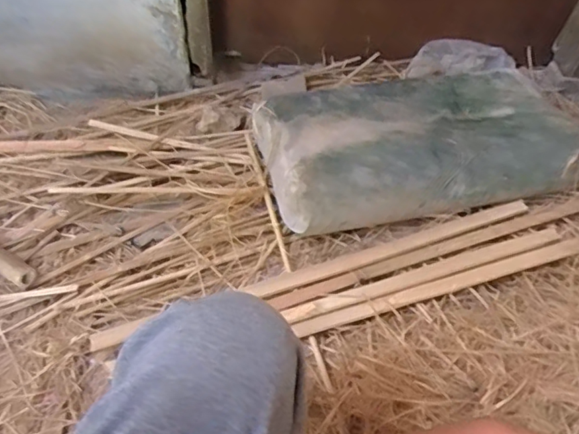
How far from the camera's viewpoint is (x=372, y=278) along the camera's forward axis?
36.30 inches

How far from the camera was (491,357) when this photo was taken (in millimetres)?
828

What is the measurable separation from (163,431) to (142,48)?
35.10 inches

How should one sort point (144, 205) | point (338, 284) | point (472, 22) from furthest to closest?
1. point (472, 22)
2. point (144, 205)
3. point (338, 284)

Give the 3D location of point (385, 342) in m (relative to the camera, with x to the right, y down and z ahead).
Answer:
(0.153, 0.202, 0.843)

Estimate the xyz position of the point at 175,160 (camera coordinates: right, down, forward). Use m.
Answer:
(-0.240, -0.119, 1.061)

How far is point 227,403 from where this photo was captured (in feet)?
1.293

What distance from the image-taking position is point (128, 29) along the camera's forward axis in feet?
3.349

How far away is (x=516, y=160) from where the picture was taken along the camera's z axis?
97.4 centimetres

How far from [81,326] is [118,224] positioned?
0.711 ft

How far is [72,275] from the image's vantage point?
2.980 ft

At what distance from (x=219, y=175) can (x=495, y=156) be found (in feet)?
1.720

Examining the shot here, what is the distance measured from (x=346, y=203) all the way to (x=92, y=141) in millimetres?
576

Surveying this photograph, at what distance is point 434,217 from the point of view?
3.286ft

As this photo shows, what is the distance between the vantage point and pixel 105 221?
98.5 cm

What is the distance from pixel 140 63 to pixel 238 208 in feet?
1.362

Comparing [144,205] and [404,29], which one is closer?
[144,205]

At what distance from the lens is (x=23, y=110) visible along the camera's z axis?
1.137m

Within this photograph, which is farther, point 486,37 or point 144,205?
point 486,37

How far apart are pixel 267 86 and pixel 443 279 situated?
0.590 meters

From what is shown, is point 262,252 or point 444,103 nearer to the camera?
point 262,252

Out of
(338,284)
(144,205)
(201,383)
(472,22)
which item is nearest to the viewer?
(201,383)

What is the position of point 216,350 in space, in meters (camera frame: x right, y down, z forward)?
(-0.058, 0.105, 0.401)
